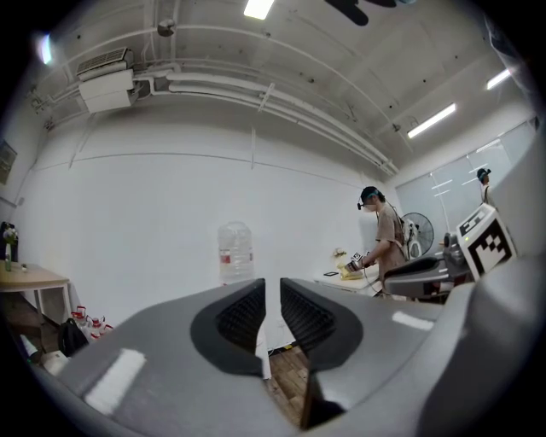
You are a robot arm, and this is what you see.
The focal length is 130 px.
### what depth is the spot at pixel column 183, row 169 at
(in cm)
106 cm

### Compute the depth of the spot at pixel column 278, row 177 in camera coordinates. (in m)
1.47 m

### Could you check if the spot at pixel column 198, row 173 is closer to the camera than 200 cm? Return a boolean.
True

